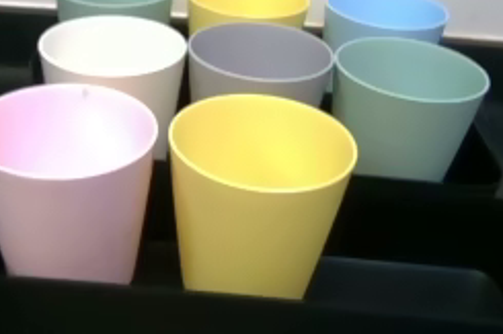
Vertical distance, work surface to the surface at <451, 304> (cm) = 0.0
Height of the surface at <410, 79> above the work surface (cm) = 7.2
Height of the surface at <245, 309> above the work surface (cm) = 3.8
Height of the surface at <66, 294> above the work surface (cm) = 3.9
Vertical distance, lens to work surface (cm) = 22.7
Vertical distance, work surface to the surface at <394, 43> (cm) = 8.9
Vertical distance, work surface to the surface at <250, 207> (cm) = 8.2
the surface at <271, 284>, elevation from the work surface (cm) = 4.0
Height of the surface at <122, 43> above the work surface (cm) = 8.2
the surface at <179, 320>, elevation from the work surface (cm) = 2.8
